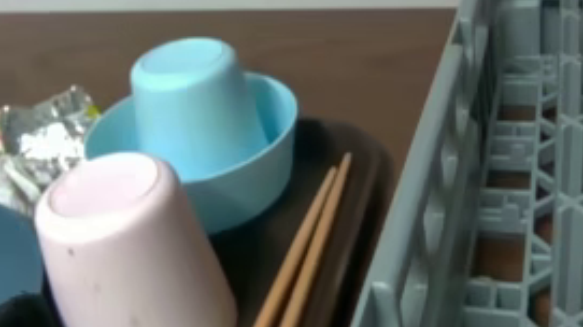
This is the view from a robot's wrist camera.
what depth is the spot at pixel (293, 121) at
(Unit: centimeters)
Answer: ~38.6cm
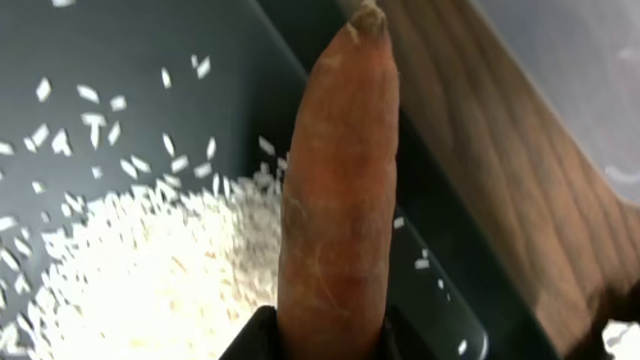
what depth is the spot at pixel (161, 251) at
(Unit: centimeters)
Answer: ~15.0cm
